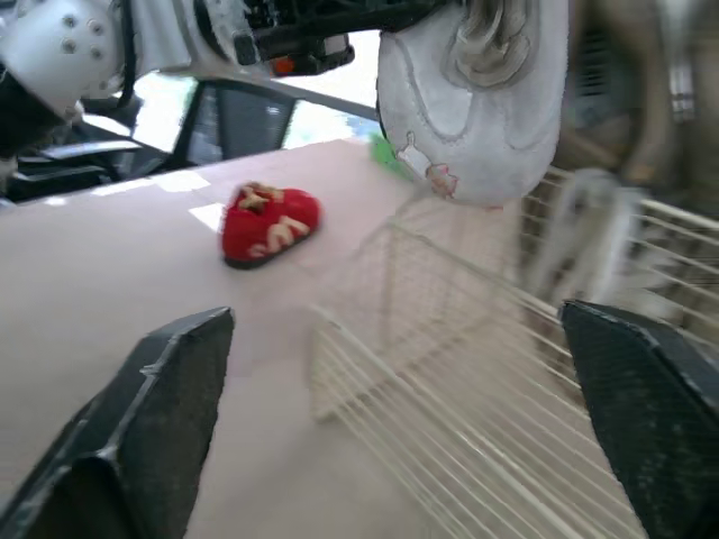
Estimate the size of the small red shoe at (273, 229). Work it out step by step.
Actual span ≈ 9.3 cm
Edge pixels: (224, 222), (310, 235)
Span in pixels = √((310 - 224)² + (235 - 222)²) = 87 px
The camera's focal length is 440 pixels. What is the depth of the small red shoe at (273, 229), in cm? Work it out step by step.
Depth = focal length · actual span / span in pixels = 440 · 9.3 / 87 = 47.0 cm
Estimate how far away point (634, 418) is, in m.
0.073
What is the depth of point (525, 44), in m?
0.150
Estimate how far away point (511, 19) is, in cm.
14.9
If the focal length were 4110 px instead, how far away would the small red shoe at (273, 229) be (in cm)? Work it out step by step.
Depth = focal length · actual span / span in pixels = 4110 · 9.3 / 87 = 439.3 cm
